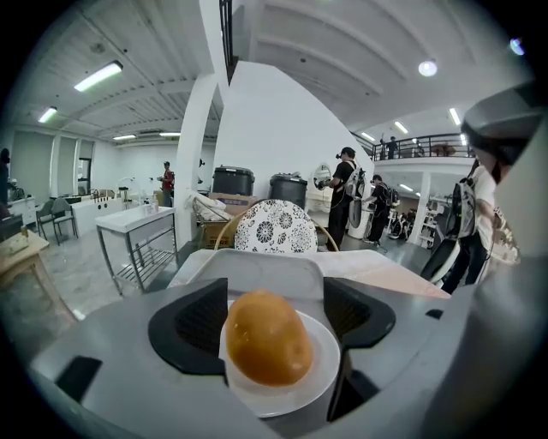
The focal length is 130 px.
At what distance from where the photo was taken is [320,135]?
2372 millimetres

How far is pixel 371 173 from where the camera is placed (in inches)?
115.12

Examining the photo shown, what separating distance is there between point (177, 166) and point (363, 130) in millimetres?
8382

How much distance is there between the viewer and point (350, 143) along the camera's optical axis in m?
2.57

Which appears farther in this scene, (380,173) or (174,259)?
(380,173)

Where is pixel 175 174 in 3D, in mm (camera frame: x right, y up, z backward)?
(-1182, 510, -1266)

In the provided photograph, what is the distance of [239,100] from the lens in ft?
6.21

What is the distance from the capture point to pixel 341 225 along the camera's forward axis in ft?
5.69

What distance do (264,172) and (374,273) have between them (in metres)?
2.31

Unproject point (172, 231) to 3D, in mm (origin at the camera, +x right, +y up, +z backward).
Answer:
(-1121, -157, -1181)

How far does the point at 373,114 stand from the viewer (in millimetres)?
4189

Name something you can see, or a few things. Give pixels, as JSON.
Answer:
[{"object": "plate", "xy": [324, 377]}, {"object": "roll", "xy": [267, 339]}]

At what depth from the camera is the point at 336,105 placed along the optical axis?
15.856 feet

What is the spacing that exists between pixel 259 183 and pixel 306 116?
5.684 feet

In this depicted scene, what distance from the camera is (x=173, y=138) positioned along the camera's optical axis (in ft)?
10.83

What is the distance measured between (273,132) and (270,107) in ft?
1.74

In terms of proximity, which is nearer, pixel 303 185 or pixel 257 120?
pixel 303 185

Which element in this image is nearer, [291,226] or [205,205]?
[291,226]
